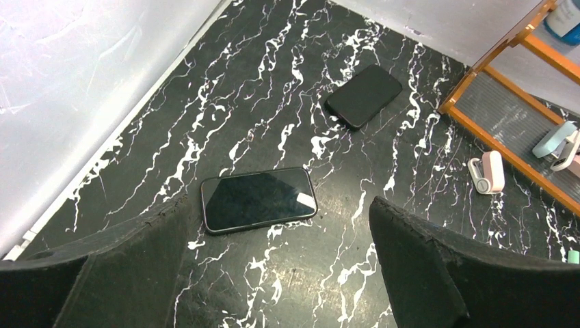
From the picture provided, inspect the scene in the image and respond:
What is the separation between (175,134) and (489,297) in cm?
41.4

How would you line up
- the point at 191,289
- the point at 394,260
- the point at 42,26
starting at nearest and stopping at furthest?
the point at 394,260, the point at 42,26, the point at 191,289

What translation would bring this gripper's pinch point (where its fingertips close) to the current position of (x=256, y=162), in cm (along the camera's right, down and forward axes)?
(-3.8, -2.4, 27.5)

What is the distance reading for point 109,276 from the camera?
79 millimetres

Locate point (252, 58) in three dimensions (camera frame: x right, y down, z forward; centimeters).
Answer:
(-5.6, -18.6, 50.6)

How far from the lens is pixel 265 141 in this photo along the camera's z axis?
0.44 metres

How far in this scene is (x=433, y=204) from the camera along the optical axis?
454mm

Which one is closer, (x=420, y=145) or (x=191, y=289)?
(x=191, y=289)

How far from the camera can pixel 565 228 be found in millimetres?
485

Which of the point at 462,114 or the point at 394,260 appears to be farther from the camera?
the point at 462,114

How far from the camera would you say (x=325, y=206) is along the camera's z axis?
1.367 feet

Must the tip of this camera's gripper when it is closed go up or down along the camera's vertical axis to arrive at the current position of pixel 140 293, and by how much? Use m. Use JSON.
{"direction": "down", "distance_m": 0.024}

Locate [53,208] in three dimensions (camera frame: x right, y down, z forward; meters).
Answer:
(-0.275, 0.050, 0.347)

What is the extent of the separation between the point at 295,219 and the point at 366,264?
11.4 cm

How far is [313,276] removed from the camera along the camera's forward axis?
1.225 ft

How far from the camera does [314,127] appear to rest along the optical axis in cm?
47.1

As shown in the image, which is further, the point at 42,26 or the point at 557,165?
the point at 557,165

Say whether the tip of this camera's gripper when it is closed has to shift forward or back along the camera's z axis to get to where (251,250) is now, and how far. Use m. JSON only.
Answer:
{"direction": "forward", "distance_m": 0.222}

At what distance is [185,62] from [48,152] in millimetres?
236

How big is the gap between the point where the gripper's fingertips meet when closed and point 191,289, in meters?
0.25

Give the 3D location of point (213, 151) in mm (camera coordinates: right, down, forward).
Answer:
(-101, -22, 419)

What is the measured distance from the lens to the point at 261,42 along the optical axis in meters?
0.53

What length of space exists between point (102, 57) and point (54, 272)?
0.37m

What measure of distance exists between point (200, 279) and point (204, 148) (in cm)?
17.5

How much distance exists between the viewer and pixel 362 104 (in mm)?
499

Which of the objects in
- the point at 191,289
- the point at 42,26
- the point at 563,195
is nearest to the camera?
the point at 42,26

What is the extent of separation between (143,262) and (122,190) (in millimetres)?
316
